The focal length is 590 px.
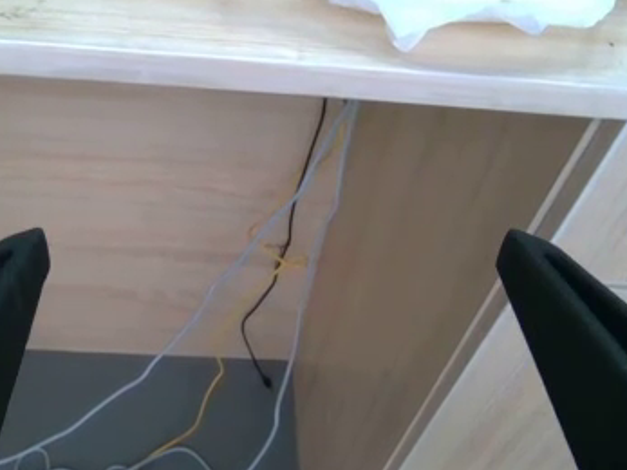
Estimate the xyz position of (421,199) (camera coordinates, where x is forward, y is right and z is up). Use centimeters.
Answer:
(64.3, 10.7, 3.5)

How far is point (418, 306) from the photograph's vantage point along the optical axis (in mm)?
627

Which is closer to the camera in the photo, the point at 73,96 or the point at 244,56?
the point at 244,56

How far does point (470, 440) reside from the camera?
60.8 centimetres

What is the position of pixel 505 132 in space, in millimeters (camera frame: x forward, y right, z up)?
(491, 143, 77)

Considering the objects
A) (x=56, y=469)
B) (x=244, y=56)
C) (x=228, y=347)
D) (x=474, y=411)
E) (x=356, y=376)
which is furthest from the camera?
(x=228, y=347)

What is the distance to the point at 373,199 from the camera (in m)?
0.805

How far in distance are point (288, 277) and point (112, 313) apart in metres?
0.368

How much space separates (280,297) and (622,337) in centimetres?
106.7

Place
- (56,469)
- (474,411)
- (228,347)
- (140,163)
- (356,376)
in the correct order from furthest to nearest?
(228,347)
(56,469)
(140,163)
(356,376)
(474,411)

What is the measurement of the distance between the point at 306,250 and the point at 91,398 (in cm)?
54.5

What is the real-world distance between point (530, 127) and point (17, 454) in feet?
3.506

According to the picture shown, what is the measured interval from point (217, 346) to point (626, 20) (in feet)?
3.309

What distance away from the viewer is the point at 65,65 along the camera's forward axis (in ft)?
0.900

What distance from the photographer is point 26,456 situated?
1074mm

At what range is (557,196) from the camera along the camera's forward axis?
40.6 centimetres

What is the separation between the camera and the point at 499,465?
655 mm

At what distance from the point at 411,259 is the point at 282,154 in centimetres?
35.8

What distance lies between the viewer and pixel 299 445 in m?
1.163

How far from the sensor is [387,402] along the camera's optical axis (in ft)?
2.264

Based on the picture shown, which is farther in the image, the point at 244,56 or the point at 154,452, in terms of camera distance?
the point at 154,452

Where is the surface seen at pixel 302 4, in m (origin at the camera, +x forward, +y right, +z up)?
(0.367, -0.008, 0.135)

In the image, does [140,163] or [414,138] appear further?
[140,163]
